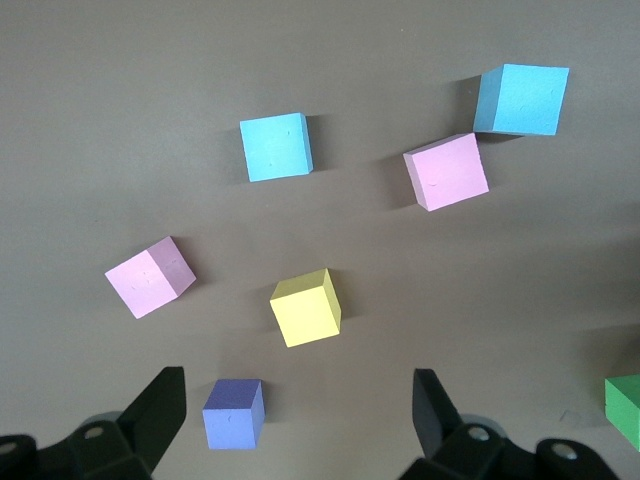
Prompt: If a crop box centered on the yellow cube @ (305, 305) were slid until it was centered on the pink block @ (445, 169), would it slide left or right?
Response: Right.

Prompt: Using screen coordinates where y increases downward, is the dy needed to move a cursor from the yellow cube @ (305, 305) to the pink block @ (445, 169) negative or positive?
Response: Negative.

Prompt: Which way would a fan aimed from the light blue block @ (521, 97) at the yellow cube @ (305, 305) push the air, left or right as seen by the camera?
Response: Left.

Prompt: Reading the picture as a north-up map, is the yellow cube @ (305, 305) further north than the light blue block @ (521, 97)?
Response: No.

